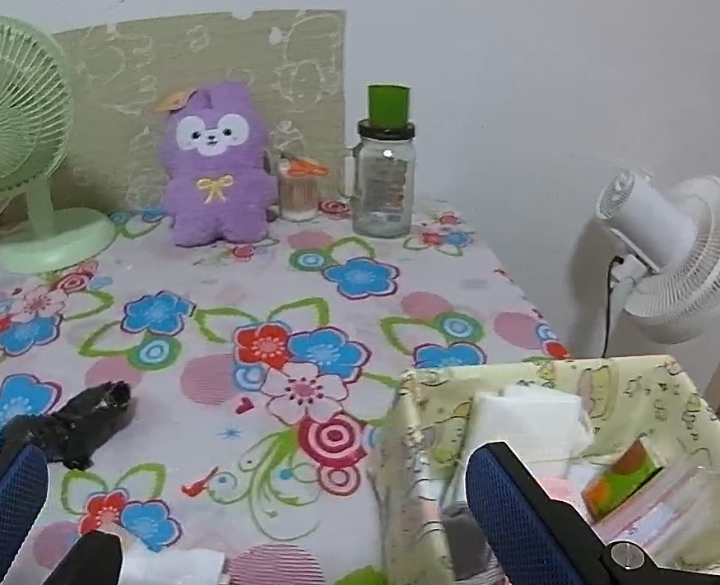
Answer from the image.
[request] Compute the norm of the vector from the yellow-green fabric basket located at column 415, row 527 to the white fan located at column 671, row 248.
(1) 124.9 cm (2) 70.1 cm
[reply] 2
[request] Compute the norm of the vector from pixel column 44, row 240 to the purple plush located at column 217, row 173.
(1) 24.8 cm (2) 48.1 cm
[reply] 1
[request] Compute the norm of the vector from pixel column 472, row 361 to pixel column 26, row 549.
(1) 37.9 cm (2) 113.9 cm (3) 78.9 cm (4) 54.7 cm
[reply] 1
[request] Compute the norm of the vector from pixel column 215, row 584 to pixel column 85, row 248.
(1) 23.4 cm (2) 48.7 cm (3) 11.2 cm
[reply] 2
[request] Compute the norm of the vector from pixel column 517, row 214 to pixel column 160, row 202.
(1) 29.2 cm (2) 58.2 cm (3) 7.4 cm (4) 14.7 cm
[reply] 2
